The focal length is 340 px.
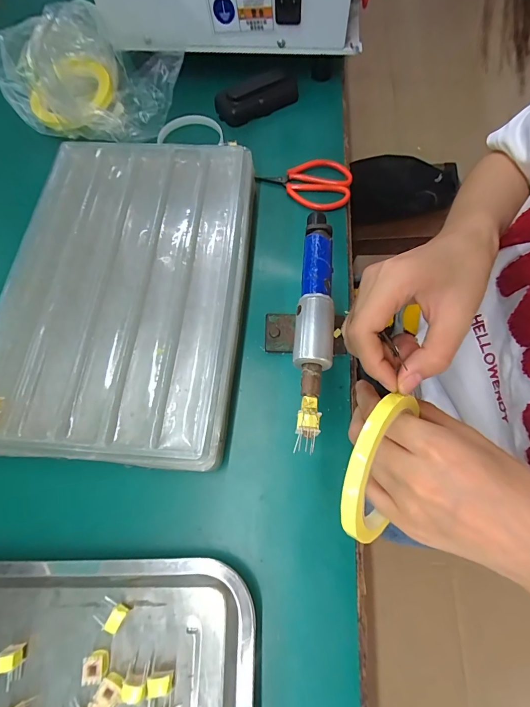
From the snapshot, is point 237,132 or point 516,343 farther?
point 237,132

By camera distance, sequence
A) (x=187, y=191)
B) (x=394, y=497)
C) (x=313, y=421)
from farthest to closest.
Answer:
(x=187, y=191) > (x=394, y=497) > (x=313, y=421)

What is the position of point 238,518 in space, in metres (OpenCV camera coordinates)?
(-0.022, 0.139, 0.291)

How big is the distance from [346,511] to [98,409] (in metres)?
0.21

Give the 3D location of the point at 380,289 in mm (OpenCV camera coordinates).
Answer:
(72, -39, 209)

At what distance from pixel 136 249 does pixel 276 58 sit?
32.7cm

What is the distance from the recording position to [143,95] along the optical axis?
0.42 metres

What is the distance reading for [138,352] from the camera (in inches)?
12.11

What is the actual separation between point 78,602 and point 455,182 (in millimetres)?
900

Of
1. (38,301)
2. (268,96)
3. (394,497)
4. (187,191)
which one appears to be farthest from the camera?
(268,96)

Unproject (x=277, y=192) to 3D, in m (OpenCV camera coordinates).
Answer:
(0.016, -0.194, 0.413)

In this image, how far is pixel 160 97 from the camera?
0.41 meters

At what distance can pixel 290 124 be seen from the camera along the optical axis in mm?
483

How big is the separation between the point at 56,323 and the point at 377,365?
0.28m

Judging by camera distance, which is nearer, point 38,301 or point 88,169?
point 38,301

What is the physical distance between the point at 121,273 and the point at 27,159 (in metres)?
0.34

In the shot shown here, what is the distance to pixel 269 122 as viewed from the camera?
1.526 feet

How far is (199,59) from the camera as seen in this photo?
430mm

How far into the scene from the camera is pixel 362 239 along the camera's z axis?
72.1 cm

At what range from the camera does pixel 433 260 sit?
8.53 inches

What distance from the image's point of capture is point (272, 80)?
17.24 inches

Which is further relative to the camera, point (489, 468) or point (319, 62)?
point (319, 62)

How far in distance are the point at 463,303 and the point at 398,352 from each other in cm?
5.1
